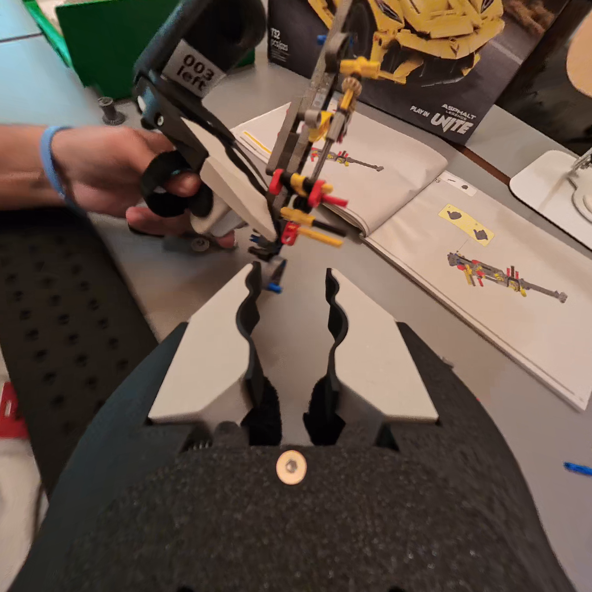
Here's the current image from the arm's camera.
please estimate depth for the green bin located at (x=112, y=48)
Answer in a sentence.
Looking through the camera, the green bin located at (x=112, y=48) is about 0.325m away.
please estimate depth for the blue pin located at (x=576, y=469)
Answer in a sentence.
Looking through the camera, the blue pin located at (x=576, y=469) is about 0.209m away.
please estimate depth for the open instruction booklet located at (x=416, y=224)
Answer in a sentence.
Looking through the camera, the open instruction booklet located at (x=416, y=224) is about 0.312m away.
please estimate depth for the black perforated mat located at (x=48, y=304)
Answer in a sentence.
Looking through the camera, the black perforated mat located at (x=48, y=304) is about 0.215m away.
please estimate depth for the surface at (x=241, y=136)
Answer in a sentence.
Looking through the camera, the surface at (x=241, y=136) is about 0.362m away.
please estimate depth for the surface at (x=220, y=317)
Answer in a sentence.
Looking through the camera, the surface at (x=220, y=317) is about 0.095m away.
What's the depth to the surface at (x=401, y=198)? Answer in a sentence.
The camera is separated from the surface at (x=401, y=198) by 0.317m.
